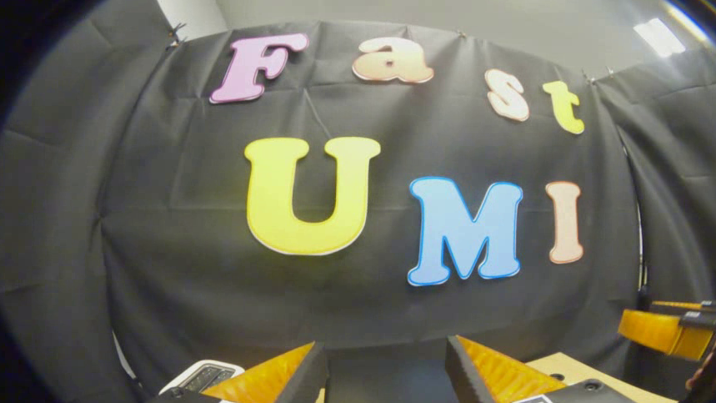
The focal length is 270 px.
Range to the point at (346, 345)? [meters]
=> I'd say 0.570 m.
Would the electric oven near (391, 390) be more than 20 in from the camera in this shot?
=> No.
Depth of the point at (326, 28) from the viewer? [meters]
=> Close to 0.757 m.
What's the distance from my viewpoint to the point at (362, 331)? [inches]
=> The camera is 22.9 in from the point at (362, 331).
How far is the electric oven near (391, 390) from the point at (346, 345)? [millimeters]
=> About 251 mm, straight-line.
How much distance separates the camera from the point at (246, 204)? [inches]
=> Somewhere near 24.4 in.
